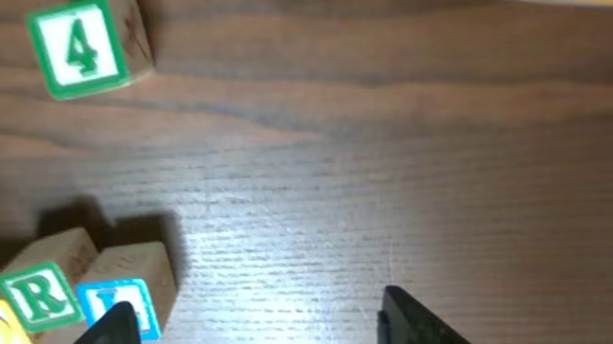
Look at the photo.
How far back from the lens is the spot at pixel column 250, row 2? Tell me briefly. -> About 17.3cm from the camera.
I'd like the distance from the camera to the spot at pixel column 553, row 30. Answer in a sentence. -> I'd say 18.1cm.
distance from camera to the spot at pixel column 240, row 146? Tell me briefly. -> 19.2cm.
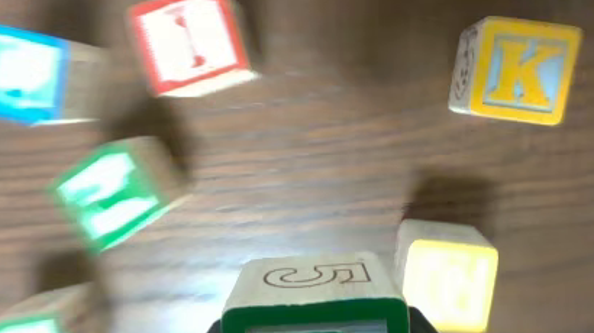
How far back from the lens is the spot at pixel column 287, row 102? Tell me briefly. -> About 18.8cm from the camera.
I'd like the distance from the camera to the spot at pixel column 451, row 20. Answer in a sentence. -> I'd say 17.8cm.
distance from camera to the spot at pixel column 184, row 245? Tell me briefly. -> 20.1cm.
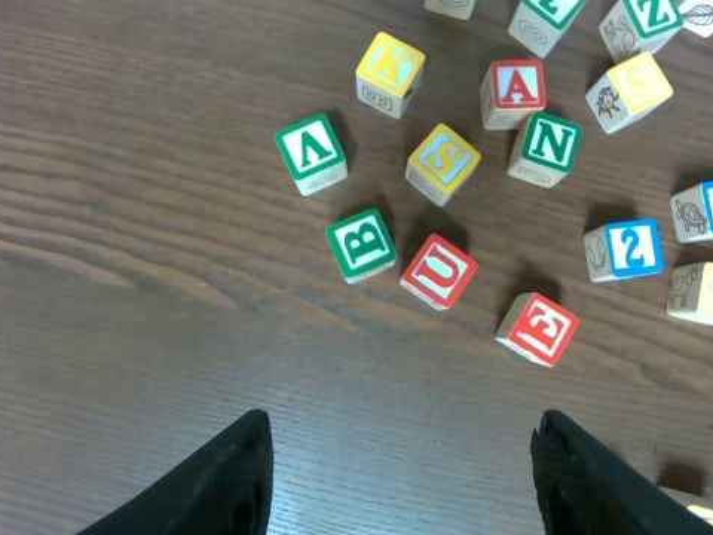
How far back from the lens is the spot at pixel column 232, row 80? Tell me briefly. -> About 30.1cm from the camera.
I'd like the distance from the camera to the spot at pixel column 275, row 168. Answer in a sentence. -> I'd say 29.3cm.
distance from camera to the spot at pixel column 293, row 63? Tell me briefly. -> 30.1cm.
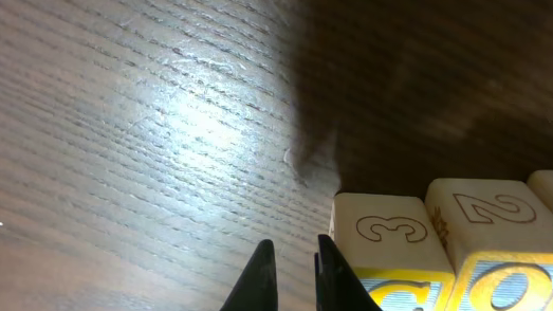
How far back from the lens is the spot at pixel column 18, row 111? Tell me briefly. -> About 10.8cm from the camera.
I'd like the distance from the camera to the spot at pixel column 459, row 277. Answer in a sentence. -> I'd say 8.4cm.
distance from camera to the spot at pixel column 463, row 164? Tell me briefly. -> 10.4cm.
